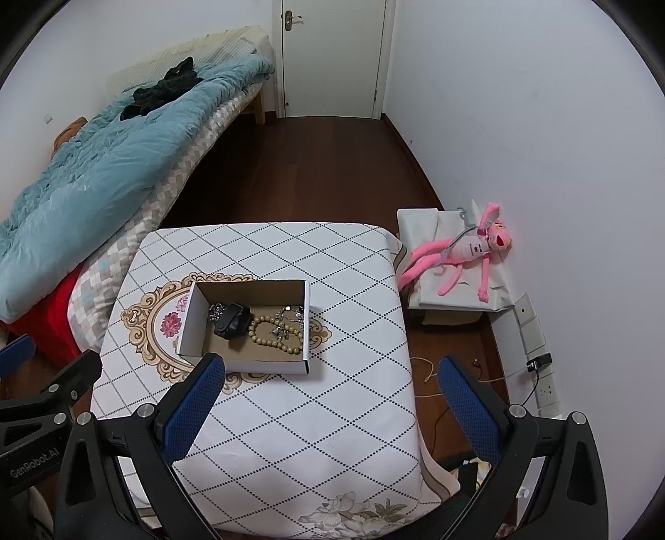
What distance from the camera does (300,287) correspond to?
1.199 ft

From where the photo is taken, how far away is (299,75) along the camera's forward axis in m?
1.543

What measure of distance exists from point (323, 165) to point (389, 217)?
0.548m

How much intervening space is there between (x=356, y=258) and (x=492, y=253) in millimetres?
533

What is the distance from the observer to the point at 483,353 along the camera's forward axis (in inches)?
31.36

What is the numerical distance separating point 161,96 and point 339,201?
3.946ft

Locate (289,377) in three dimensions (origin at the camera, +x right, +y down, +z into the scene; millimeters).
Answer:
(-59, 136, 344)

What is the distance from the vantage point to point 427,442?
64.0 centimetres

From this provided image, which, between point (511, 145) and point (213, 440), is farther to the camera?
point (511, 145)

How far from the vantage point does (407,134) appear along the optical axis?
1453 mm

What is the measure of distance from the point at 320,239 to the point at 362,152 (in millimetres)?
1331

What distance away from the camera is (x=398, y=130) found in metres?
1.611

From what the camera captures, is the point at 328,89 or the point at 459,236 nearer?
the point at 459,236

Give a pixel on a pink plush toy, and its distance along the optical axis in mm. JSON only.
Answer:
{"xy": [461, 257], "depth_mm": 754}

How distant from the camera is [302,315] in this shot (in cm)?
39.7

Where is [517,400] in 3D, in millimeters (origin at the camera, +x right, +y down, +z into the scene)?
(593, 376, 589)

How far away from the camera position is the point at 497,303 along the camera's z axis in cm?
69.7
